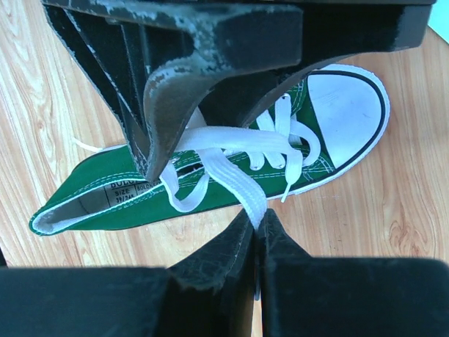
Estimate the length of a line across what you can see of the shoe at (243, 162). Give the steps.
Real size ≈ 25.3 cm
Edges: (36, 232), (388, 114)
Apparent size = √((388 − 36)² + (232 − 114)²) = 371 px
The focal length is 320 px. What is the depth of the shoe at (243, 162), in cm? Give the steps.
Distance = focal length × real size ÷ apparent size = 320 × 25.3 ÷ 371 = 21.8 cm
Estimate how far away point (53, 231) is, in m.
0.21
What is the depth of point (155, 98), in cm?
8.4
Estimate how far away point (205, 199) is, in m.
0.24
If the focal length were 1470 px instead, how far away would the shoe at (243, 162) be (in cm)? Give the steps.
Distance = focal length × real size ÷ apparent size = 1470 × 25.3 ÷ 371 = 100.2 cm
